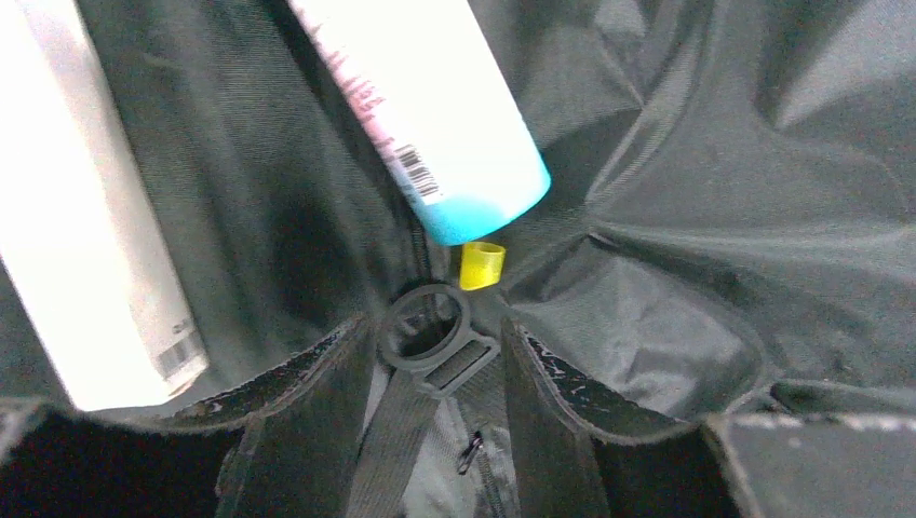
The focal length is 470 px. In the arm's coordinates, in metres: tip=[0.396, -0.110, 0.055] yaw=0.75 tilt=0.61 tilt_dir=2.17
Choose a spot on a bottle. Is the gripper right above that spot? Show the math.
Bottle: at (405, 54)
Going straight down, the gripper lands at: (432, 283)
Offset right in the image ≈ -0.008 m
Offset up in the image ≈ 0.078 m
Image right, in the arm's axes = (cos(yaw), sin(yaw)) = (cos(0.75), sin(0.75)) = (0.732, 0.682)
Image up, in the arm's axes = (-sin(yaw), cos(yaw)) = (-0.682, 0.732)
Move = offset right · image right + offset up · image up = -0.008 · (0.732, 0.682) + 0.078 · (-0.682, 0.732) = (-0.059, 0.052) m
Target = tip + move = (0.396, -0.110) + (-0.059, 0.052) = (0.337, -0.058) m
Distance to move = √((-0.059)² + 0.052²) = 0.079 m
Lined up (within 0.02 m)? 0.079 ≥ 0.02, so no
